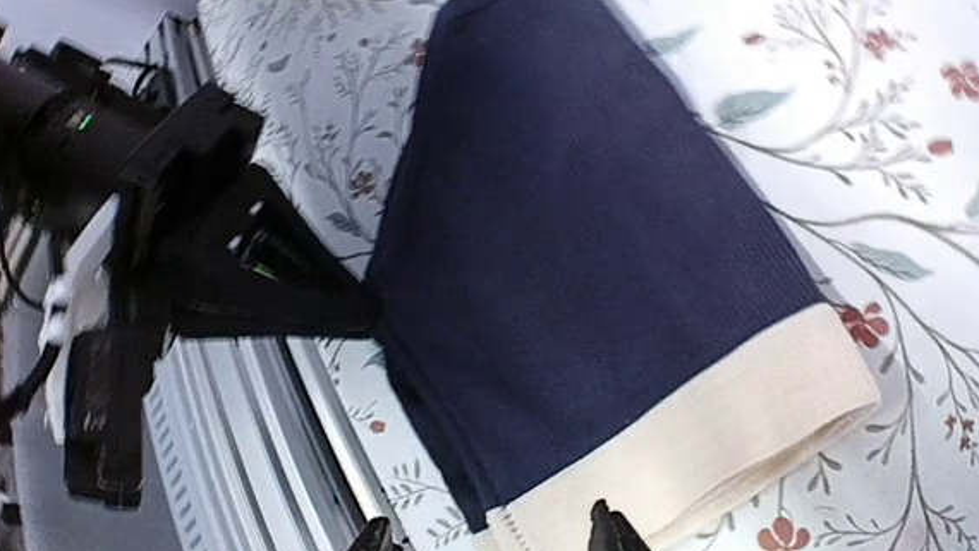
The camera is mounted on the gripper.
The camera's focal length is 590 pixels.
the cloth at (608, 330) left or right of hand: Right.
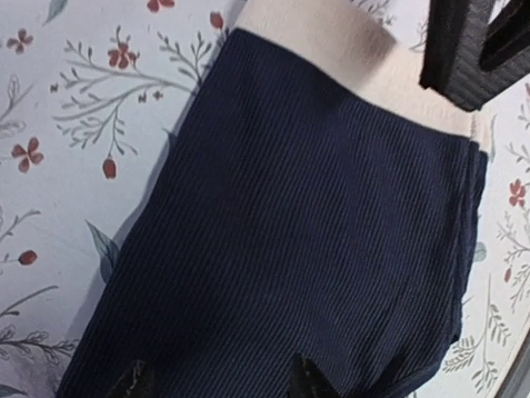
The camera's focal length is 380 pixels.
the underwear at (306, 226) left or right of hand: Right.
